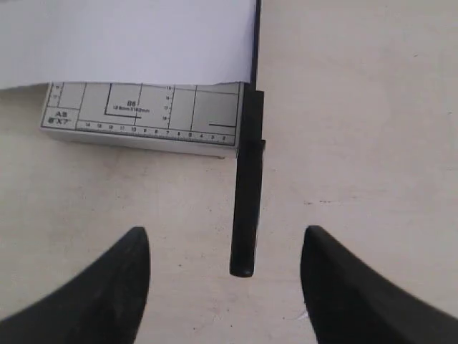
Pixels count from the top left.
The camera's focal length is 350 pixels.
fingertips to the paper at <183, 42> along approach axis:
0.254m.
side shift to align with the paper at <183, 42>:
Left: 0.039m.
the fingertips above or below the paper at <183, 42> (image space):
Below.
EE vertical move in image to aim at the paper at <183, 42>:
Up.
